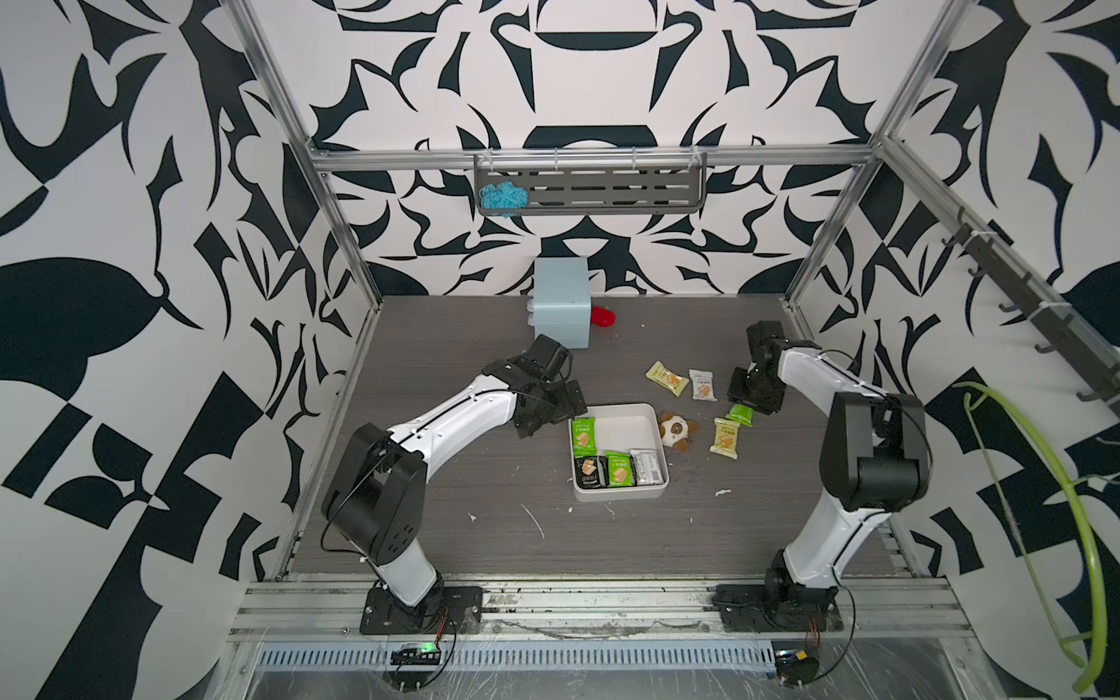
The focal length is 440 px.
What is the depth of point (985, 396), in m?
0.683
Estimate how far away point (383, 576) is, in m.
0.552
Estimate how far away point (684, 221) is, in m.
1.090
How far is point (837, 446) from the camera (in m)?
0.526
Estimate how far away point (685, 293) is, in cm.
125.0
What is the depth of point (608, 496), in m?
0.866
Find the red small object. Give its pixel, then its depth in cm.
(601, 317), 117.5 cm
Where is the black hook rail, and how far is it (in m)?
(1024, 292), 0.602 m
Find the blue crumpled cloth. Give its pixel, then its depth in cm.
(505, 198), 92.5 cm
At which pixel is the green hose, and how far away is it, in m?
(1063, 638), 0.550 m
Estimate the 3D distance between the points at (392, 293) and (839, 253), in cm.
117.4
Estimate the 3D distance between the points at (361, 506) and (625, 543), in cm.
53.1
